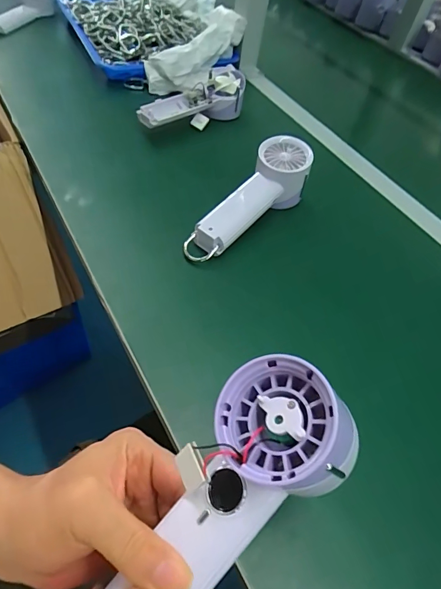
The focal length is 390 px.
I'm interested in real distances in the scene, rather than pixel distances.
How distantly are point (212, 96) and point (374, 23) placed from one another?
62.0 cm

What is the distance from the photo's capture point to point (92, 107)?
57.6cm

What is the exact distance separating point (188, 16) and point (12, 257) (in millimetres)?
562

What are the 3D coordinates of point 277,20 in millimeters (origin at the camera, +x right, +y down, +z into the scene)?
(188, -906, 1303)

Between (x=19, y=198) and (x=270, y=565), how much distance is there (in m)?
0.49

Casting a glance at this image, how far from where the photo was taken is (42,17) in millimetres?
766

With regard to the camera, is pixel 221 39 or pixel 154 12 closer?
pixel 221 39

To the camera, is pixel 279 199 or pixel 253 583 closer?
pixel 253 583

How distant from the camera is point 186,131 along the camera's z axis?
1.865ft

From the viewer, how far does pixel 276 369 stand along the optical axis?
21.1 cm

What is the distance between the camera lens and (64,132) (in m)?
0.56

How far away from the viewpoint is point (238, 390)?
0.700 ft

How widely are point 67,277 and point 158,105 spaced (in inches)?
10.70

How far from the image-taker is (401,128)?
0.97m

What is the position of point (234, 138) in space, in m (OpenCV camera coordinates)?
(0.022, -0.237, 0.597)

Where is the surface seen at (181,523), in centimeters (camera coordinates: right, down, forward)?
(-2.0, 11.8, 20.4)

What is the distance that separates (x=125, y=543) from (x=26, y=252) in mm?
439

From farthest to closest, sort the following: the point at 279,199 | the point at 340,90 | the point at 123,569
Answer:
1. the point at 340,90
2. the point at 279,199
3. the point at 123,569

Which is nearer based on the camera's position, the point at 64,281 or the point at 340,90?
the point at 64,281

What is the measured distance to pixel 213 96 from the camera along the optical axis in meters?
0.58

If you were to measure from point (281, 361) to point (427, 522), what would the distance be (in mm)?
226

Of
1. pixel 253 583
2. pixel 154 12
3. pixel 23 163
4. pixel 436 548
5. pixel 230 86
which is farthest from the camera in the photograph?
pixel 154 12

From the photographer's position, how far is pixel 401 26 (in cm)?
86.9
